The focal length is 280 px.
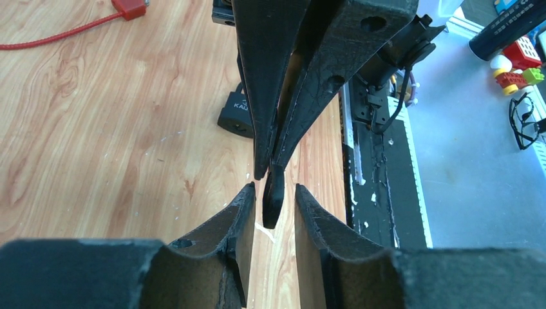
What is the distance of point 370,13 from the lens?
3.13 inches

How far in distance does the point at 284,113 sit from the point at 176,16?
38.2 cm

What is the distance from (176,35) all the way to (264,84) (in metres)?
0.357

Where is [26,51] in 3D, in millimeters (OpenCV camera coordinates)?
(-292, -123, 320)

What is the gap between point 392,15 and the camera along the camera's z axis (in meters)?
0.079

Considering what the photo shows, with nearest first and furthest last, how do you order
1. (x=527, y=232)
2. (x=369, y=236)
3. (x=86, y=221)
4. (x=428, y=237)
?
(x=86, y=221) → (x=369, y=236) → (x=428, y=237) → (x=527, y=232)

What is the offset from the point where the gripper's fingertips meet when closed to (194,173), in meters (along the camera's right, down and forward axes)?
(-0.097, 0.002, 0.177)

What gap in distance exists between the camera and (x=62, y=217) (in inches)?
10.46

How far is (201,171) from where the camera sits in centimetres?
33.1

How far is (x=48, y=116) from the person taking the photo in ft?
0.979

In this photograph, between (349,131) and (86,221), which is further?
(349,131)

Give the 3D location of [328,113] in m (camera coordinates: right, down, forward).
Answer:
(0.078, -0.068, 0.437)

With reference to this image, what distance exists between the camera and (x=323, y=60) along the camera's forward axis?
0.101 meters

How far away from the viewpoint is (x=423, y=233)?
39.9 centimetres

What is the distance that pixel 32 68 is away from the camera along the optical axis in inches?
12.36

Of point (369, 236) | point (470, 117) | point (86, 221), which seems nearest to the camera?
point (86, 221)

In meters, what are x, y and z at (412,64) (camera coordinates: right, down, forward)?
(0.197, -0.136, 0.406)

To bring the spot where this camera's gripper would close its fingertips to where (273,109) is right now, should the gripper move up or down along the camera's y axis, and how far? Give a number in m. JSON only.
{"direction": "up", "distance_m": 0.039}

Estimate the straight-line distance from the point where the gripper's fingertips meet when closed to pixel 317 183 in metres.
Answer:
0.235

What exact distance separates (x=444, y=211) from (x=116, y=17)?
55.6 centimetres

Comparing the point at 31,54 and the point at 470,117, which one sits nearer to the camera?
the point at 31,54

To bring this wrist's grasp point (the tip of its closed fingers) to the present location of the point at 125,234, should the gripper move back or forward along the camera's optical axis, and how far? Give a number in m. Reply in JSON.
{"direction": "forward", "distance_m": 0.128}

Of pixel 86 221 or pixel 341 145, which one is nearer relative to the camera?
pixel 86 221

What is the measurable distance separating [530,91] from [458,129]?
0.971 ft

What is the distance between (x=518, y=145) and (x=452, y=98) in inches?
6.87

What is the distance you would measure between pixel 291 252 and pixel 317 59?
0.269 metres

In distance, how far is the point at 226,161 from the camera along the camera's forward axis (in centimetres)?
34.6
